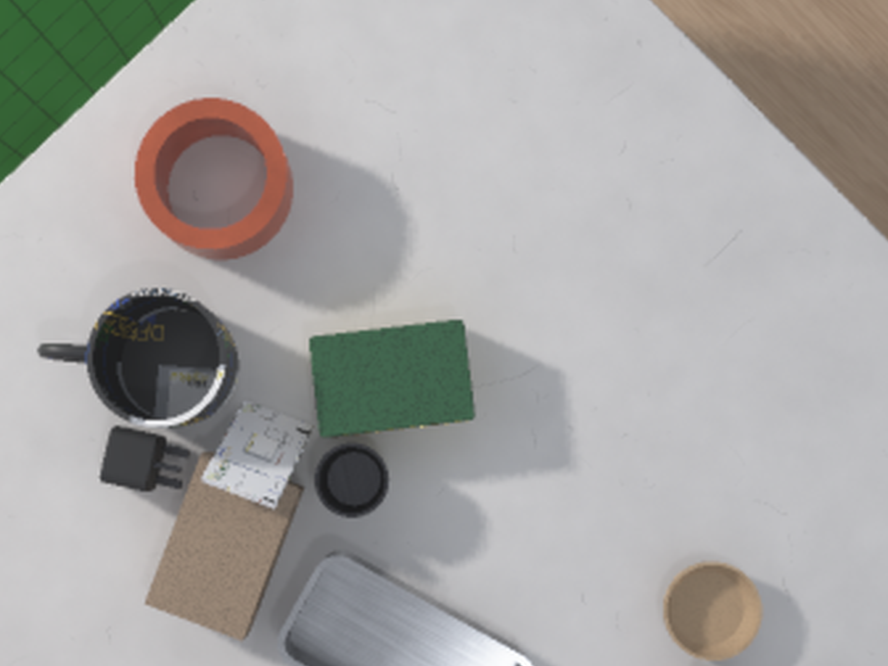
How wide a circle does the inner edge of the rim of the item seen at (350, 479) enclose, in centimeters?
4.5 centimetres.
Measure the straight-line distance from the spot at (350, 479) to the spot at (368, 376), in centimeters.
8.1 centimetres.
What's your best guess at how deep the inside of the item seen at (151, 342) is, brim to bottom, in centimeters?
7.0 centimetres.
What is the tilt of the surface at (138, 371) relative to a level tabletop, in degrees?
1 deg.
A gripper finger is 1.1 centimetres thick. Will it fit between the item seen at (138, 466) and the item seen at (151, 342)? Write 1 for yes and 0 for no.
0
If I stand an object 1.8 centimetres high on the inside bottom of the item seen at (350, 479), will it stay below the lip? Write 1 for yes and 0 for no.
1
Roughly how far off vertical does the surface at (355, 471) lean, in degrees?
89 deg.
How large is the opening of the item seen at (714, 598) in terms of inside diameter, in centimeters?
6.3 centimetres.
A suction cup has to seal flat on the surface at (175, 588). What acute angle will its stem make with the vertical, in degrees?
0 deg.
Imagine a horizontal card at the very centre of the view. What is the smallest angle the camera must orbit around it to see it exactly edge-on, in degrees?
84 deg.
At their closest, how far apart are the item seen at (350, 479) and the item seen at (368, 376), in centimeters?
0.6 centimetres.
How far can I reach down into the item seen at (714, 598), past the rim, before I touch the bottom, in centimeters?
1.5 centimetres.
